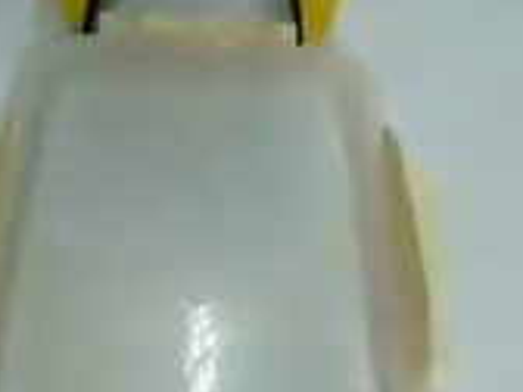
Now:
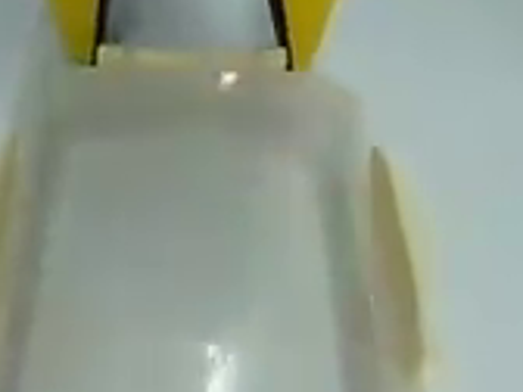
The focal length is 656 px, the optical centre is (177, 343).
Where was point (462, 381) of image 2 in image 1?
[472, 327]
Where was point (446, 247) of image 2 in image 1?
[455, 184]
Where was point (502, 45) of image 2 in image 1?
out of view
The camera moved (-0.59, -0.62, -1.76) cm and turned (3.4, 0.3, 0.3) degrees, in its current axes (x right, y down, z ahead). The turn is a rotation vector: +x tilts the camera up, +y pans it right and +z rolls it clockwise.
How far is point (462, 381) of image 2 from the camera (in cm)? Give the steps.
Match in image 1: (472, 327)
Lens distortion: too large to triangulate
Estimated depth ≈ 18.7 cm
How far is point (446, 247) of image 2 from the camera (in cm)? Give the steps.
Match in image 1: (455, 184)
Lens distortion: too large to triangulate
Estimated depth ≈ 21.2 cm
